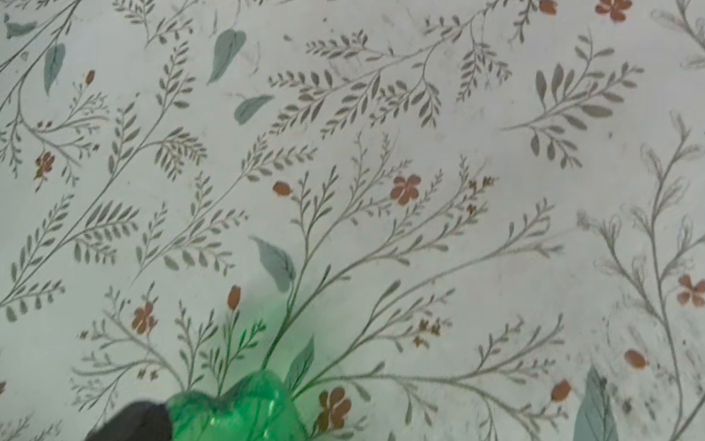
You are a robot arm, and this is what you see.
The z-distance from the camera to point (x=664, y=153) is nine inches.
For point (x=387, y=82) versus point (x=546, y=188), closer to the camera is point (x=546, y=188).
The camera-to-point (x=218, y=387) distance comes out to twelve inches.
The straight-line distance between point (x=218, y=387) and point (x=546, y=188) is seven inches.
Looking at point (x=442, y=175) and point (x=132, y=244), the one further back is point (x=132, y=244).
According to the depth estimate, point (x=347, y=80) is twelve inches from the camera.
